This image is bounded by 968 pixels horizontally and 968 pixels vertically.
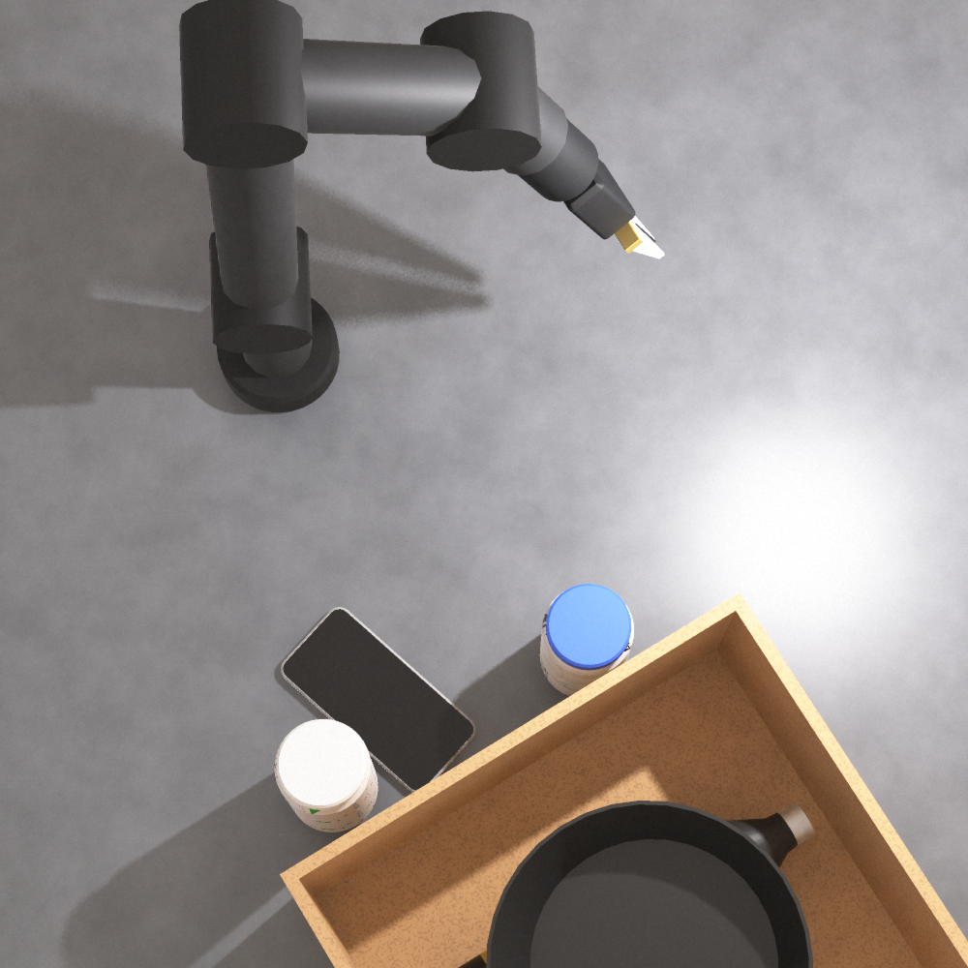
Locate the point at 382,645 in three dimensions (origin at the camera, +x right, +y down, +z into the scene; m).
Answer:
(-0.082, 0.131, 2.028)

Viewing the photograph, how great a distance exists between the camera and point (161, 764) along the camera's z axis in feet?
6.608

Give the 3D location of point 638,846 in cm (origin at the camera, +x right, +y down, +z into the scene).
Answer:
(11.6, 27.3, 188.2)

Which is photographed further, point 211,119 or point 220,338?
point 220,338

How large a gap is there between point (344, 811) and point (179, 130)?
62.9cm

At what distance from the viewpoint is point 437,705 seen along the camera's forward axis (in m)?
2.016

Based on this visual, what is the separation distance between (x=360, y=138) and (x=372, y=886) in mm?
635

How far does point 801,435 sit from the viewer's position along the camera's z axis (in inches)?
81.78

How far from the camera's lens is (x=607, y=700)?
1917 millimetres

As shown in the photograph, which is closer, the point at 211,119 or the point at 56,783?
the point at 211,119

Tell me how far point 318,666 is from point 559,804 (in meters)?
0.224

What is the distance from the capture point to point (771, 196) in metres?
2.128

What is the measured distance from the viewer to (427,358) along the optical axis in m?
2.095

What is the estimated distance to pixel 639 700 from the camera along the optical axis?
2021mm

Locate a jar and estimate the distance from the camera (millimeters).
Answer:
[326,775], 1861 millimeters

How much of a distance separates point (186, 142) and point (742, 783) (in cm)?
76.7

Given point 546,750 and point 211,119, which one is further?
point 546,750

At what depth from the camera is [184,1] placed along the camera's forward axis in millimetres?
2174
